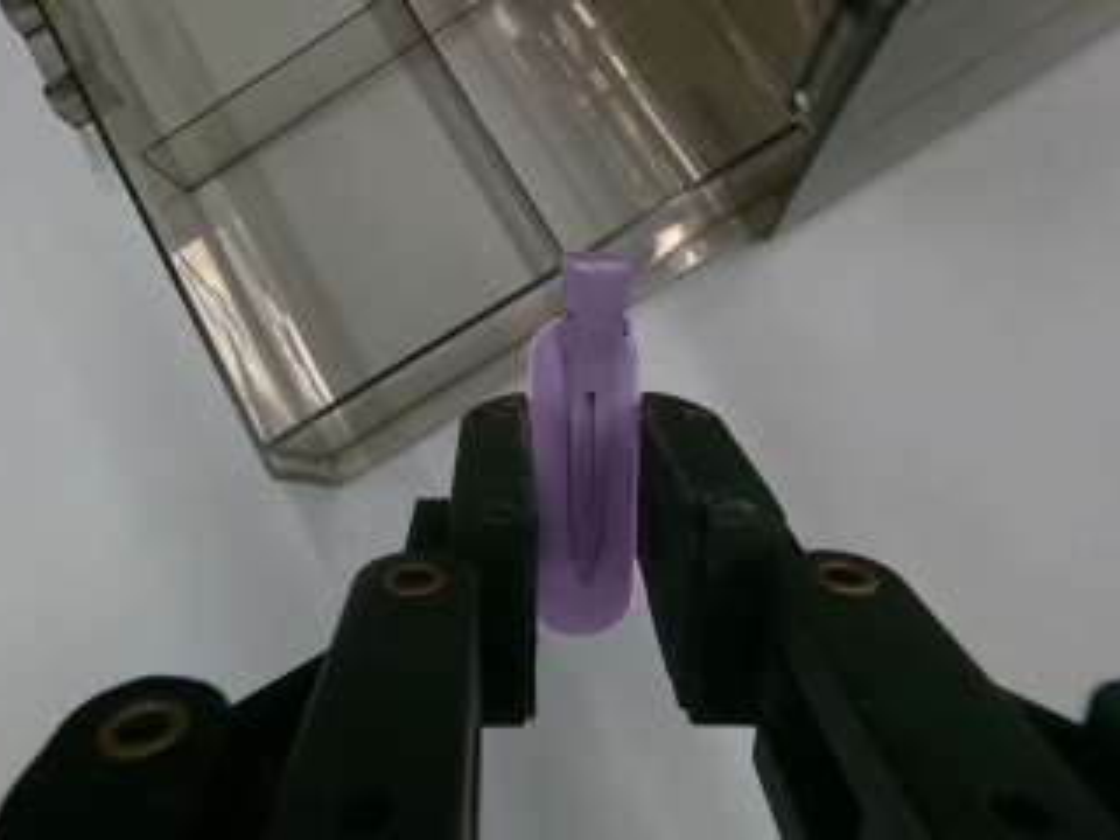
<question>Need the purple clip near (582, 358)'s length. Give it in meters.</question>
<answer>0.046 m.</answer>
